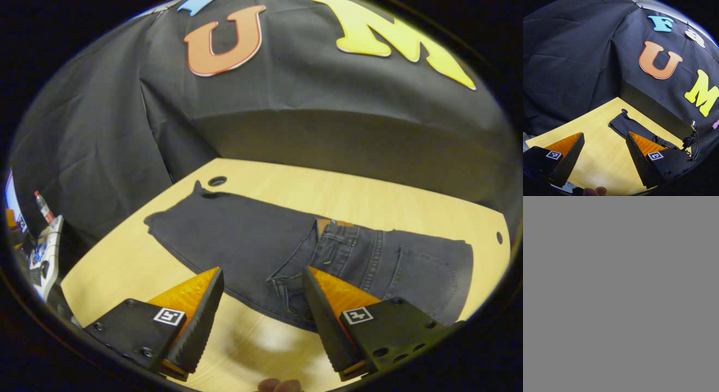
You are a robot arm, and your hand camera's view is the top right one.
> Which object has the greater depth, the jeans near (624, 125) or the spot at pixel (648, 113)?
spot at pixel (648, 113)
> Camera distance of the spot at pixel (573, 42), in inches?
16.0
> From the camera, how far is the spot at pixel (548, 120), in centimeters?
63.2
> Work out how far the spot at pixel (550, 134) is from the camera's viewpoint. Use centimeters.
20.8
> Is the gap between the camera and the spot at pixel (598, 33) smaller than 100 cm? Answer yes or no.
yes
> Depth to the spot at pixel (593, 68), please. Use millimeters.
626
